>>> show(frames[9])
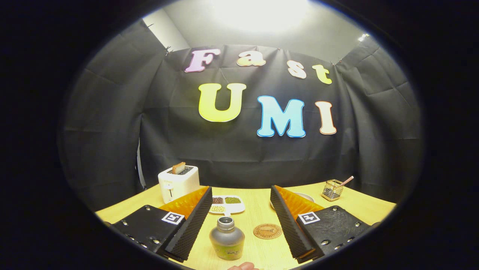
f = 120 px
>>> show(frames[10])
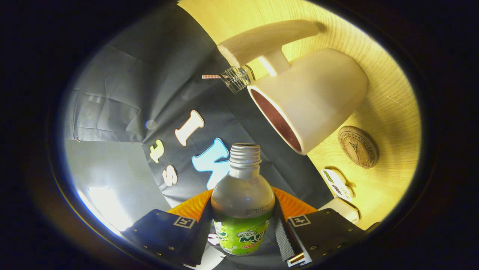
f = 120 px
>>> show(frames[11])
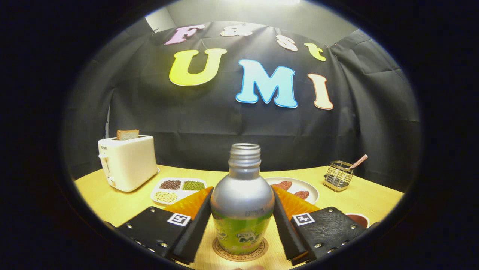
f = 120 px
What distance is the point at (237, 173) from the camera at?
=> ~10.3 cm
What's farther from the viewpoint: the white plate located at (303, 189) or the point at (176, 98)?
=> The point at (176, 98)
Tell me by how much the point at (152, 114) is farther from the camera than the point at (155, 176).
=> ~14.2 cm
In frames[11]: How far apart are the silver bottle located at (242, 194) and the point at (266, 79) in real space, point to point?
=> ~61.5 cm
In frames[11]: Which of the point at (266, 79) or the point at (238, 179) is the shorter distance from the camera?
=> The point at (238, 179)
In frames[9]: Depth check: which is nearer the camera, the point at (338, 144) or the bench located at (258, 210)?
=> The bench located at (258, 210)
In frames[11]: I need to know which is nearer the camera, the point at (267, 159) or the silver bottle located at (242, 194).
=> The silver bottle located at (242, 194)
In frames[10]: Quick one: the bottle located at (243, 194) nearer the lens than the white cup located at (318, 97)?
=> No
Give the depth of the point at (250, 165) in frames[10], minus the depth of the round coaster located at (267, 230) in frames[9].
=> -14.4 cm
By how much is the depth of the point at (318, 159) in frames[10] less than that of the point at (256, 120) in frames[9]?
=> 35.2 cm
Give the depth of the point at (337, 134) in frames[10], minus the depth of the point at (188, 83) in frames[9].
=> -52.9 cm
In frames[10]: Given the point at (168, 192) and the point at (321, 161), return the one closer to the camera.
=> The point at (321, 161)
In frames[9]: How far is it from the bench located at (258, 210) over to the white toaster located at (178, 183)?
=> ~29.7 cm
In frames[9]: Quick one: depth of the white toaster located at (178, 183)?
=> ~33.5 cm
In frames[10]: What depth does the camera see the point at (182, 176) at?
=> ~80.8 cm
